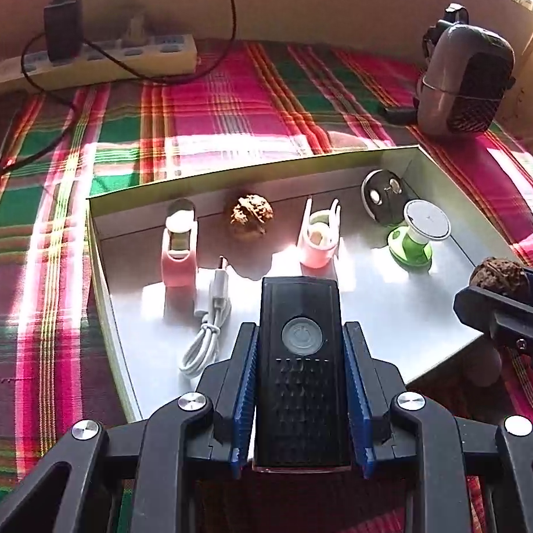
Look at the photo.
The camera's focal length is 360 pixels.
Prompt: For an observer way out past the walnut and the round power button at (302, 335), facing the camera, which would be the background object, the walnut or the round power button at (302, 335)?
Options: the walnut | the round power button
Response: the round power button

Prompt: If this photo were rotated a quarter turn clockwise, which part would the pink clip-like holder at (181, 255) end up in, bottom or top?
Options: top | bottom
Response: top

